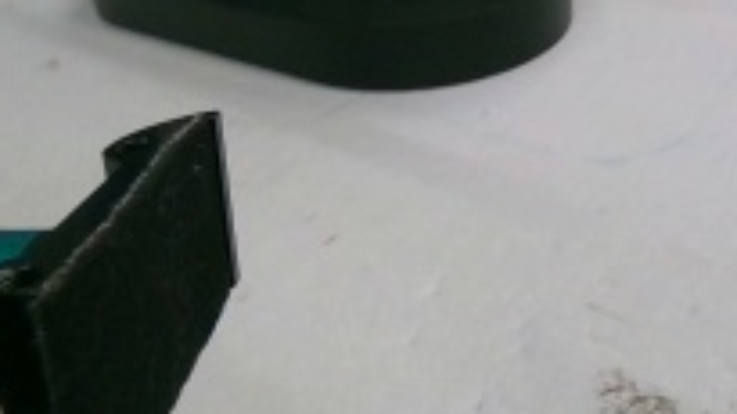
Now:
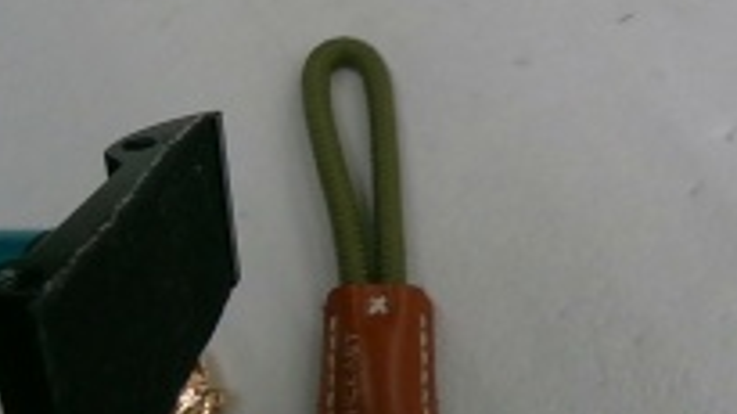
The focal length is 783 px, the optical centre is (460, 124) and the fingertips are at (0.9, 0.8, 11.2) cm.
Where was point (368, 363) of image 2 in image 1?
out of view
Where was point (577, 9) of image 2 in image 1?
[288, 246]
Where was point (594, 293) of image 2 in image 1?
out of view
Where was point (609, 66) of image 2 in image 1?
[322, 276]
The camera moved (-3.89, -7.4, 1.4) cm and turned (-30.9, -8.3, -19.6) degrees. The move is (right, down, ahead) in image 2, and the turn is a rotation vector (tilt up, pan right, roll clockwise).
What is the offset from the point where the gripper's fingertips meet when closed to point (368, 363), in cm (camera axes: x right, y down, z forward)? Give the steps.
In image 1: out of view, so can't triangulate
Estimated depth ≈ 15.5 cm
Right of the camera = (x − centre x) × depth / focal length = (368 − 460) × 15.5 / 783 = -1.8 cm
Down from the camera = (y − centre y) × depth / focal length = (363 − 124) × 15.5 / 783 = 4.7 cm
From the fingertips = (right, down, depth) − fingertips = (-1.8, 4.7, 15.5) − (0.9, 0.8, 11.2) = (-2.7, 3.9, 4.3) cm
Would closing now pinch that exact spot? no
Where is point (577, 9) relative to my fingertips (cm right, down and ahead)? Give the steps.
In image 1: (288, 246)
Lens distortion: small
With the camera's turn undone = (288, 246) rotated by (30.9, 8.3, 19.6) degrees = (439, -234)
Shift in y = -234 − 9 = -243 px
Pixels from centre = -234 − 124 = -358 px
Depth = (focal length × move down − pixels from centre × move ahead) / shift = (783 × (-7.4) − (-358) × 1.4) / (-243) = (-5794.2 − (-501.2)) / (-243) = -5293 / (-243) = 21.8 cm
Right of the camera = (x − centre x) × depth / focal length = (577 − 460) × 21.8 / 783 = 3.3 cm
Down from the camera = (y − centre y) × depth / focal length = (9 − 124) × 21.8 / 783 = -3.2 cm
From the fingertips = (right, down, depth) − fingertips = (3.3, -3.2, 21.8) − (0.9, 0.8, 11.2) = (2.4, -4.0, 10.6) cm
Would closing now pinch that exact spot? no
